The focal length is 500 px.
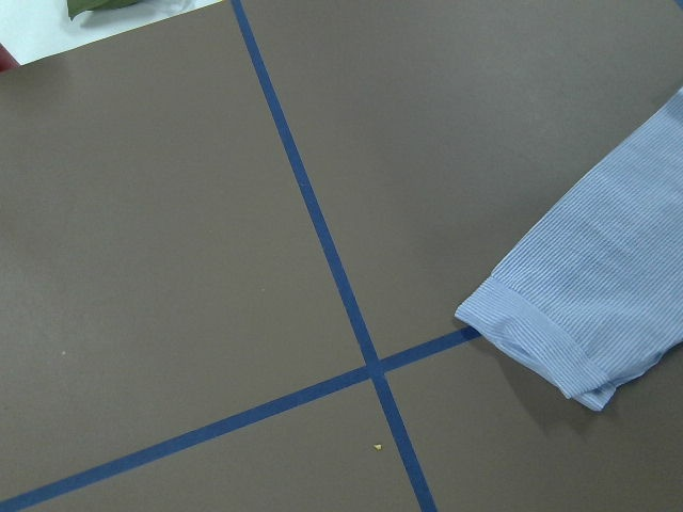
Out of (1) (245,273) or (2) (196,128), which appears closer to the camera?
(1) (245,273)

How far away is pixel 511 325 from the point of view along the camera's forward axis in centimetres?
35.4

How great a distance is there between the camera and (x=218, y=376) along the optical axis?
14.56 inches

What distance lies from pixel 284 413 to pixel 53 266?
230 millimetres

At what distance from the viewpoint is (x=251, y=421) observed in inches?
14.03

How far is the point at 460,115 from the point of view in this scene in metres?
0.440

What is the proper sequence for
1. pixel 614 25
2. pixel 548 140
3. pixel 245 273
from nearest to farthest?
1. pixel 245 273
2. pixel 548 140
3. pixel 614 25

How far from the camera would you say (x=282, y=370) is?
0.368 metres

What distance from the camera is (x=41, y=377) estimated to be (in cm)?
37.8

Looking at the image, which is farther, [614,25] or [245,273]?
[614,25]

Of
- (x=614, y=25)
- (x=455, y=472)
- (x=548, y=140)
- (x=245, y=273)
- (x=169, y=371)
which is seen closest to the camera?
(x=455, y=472)

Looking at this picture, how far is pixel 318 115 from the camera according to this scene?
449 mm

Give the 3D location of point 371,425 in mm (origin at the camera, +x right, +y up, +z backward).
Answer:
(21, -117, -351)

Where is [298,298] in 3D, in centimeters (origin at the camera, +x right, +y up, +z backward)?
(-3.4, -3.1, -38.8)

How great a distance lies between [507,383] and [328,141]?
0.248 m

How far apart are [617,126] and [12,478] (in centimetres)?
55.0

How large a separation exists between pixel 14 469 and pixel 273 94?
0.366 m

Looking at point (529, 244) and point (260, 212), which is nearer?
point (529, 244)

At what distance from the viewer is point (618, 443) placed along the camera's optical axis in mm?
337

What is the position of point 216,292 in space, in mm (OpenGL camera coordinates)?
(-100, -27, -394)

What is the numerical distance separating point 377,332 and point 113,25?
0.543m

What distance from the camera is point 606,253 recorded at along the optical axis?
38.3cm

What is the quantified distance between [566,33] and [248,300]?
0.383 metres
